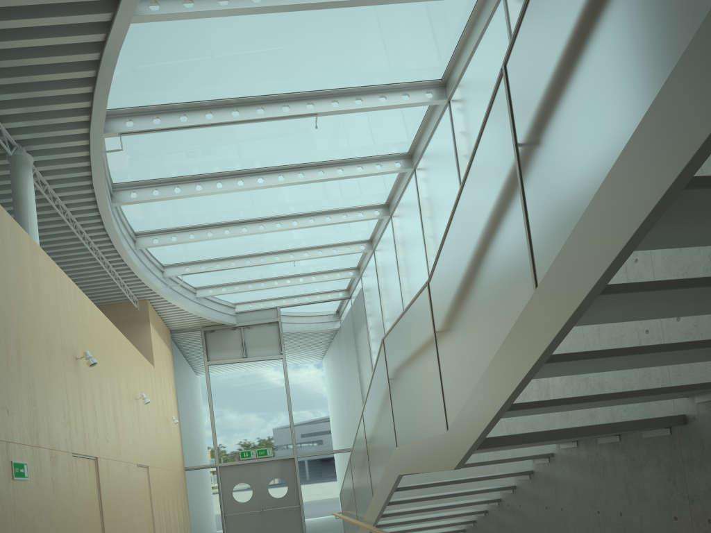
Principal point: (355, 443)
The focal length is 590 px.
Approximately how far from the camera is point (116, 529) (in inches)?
300

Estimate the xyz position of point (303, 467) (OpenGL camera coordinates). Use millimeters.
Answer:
(-1338, -632, -15256)

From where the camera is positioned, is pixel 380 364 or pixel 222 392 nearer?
pixel 380 364

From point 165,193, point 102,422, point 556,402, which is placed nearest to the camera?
point 556,402

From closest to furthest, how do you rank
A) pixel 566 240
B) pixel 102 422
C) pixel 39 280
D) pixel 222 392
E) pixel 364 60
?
pixel 566 240 → pixel 39 280 → pixel 364 60 → pixel 102 422 → pixel 222 392

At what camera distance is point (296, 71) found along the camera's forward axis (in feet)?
21.6

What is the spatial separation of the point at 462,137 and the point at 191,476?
1048 centimetres

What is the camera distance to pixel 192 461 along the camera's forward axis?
48.7 feet

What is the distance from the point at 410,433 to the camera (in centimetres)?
478

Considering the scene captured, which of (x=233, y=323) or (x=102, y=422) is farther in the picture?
(x=233, y=323)

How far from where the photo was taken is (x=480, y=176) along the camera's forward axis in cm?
287

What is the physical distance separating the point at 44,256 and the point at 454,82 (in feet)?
16.7

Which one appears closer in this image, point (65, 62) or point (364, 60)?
point (65, 62)

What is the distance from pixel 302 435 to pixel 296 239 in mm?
5327

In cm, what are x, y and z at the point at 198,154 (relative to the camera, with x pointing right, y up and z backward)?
(-209, 386, -788)

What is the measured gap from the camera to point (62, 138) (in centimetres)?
624

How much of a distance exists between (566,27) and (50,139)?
19.8ft

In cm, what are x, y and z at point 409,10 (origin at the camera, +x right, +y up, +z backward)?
(55, 439, -598)

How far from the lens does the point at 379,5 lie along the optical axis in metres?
5.84

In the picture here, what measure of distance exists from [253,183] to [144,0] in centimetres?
353

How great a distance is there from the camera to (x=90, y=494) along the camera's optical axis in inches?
266

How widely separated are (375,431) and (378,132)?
4638 mm

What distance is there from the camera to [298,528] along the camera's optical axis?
15169 mm
